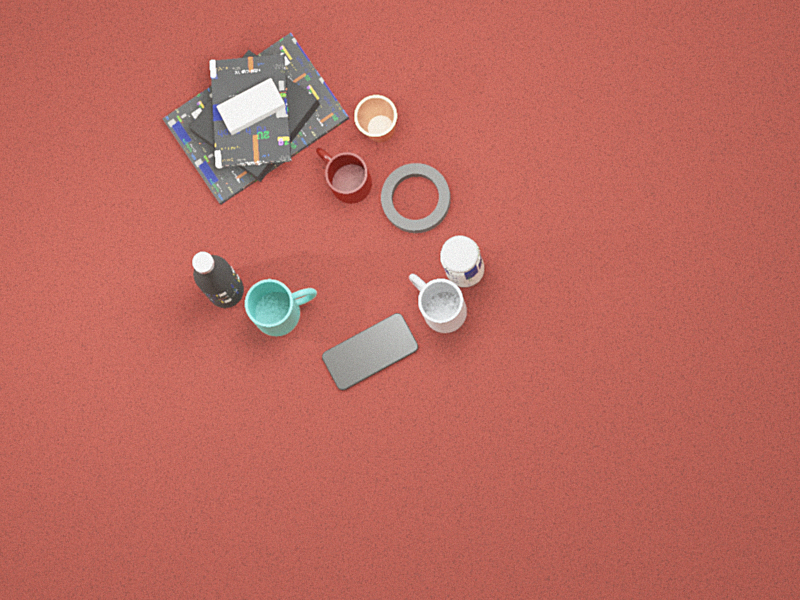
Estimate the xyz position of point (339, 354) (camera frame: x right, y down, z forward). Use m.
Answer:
(-0.096, 0.086, 4.625)

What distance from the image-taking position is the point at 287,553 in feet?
15.037

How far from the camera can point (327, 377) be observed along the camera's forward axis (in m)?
4.628

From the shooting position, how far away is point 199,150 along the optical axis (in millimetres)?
4700

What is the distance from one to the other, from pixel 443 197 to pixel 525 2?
0.352 m

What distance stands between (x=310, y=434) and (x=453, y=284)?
33.5 cm

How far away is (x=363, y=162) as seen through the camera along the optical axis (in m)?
4.608

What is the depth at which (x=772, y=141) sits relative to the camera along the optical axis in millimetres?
4631

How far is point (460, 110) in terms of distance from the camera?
184.55 inches

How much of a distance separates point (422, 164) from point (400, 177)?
0.134ft

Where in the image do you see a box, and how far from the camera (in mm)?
(251,106), 4627 mm

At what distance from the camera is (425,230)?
464.5 centimetres

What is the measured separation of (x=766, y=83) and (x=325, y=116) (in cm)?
70.7

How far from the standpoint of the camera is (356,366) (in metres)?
4.619

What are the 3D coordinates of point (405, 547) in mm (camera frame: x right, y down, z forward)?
(9, 388, 4568)

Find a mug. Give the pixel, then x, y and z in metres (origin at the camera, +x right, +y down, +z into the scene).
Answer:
(347, 176), at (-0.084, -0.198, 4.681)
